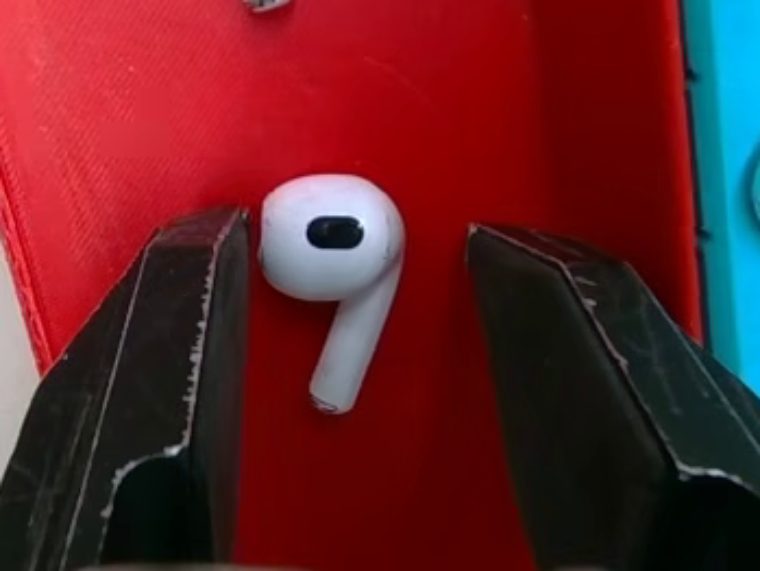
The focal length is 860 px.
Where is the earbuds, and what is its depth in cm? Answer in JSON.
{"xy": [336, 253], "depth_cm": 9.8}
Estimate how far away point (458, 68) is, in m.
0.108
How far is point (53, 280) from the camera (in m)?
0.107
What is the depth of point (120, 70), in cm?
10.2
